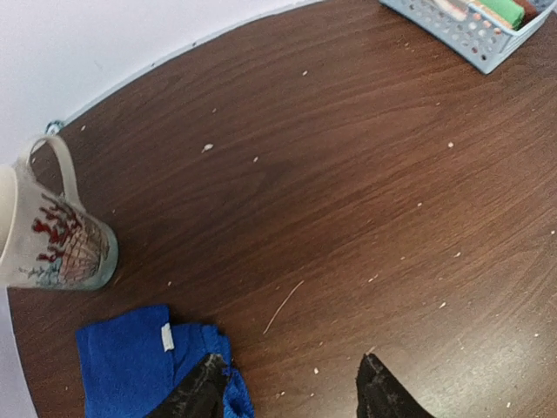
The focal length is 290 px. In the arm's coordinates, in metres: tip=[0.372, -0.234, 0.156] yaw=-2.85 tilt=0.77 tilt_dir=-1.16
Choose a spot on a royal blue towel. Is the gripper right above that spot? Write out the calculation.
Royal blue towel: at (130, 374)
Where the gripper would land: (307, 339)
Error right in the picture ~ -0.148 m
Error up in the picture ~ -0.042 m
Picture right, in the arm's axes = (cos(yaw), sin(yaw)) = (cos(-2.85), sin(-2.85)) = (-0.958, -0.287)
Picture up, in the arm's axes = (-sin(yaw), cos(yaw)) = (0.287, -0.958)
Move = error right * picture right + error up * picture up = -0.148 * (-0.958, -0.287) + (-0.042) * (0.287, -0.958) = (0.130, 0.083) m
Goal = tip + move = (0.372, -0.234) + (0.130, 0.083) = (0.502, -0.151) m
Distance to move = sqrt(0.130**2 + 0.083**2) = 0.154 m
Lined up (within 0.02 m)? 0.154 >= 0.02, so no
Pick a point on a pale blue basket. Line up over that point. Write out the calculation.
Pale blue basket: at (479, 38)
Where the gripper would land: (307, 339)
Error right in the picture ~ 0.216 m
Error up in the picture ~ 0.304 m
Picture right, in the arm's axes = (cos(yaw), sin(yaw)) = (cos(-2.85), sin(-2.85)) = (-0.958, -0.287)
Picture up, in the arm's axes = (-sin(yaw), cos(yaw)) = (0.287, -0.958)
Move = error right * picture right + error up * picture up = 0.216 * (-0.958, -0.287) + 0.304 * (0.287, -0.958) = (-0.120, -0.353) m
Goal = tip + move = (0.372, -0.234) + (-0.120, -0.353) = (0.252, -0.587) m
Distance to move = sqrt((-0.120)**2 + (-0.353)**2) = 0.373 m
Lined up to begin with (within 0.02 m)? 0.373 >= 0.02, so no
